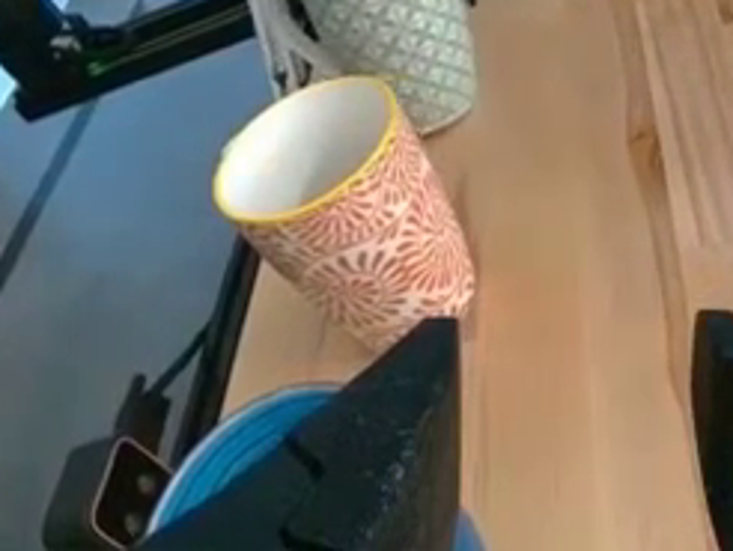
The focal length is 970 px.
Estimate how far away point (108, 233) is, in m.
2.33
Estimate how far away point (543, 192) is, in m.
0.48
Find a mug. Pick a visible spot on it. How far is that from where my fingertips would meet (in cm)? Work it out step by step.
Where the fingertips would meet: pixel (579, 354), depth ~ 10.9 cm
Mug: pixel (332, 198), depth ~ 36.6 cm
Ahead = object depth - fingertip depth = 36.6 - 10.9 = 25.7 cm
Right of the fingertips ~ -6.9 cm
Down from the fingertips ~ -1.5 cm
Total distance = sqrt(ahead**2 + right**2 + down**2) = sqrt(25.7**2 + (-6.9)**2 + (-1.5)**2) = 26.7 cm
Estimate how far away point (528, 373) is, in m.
0.40
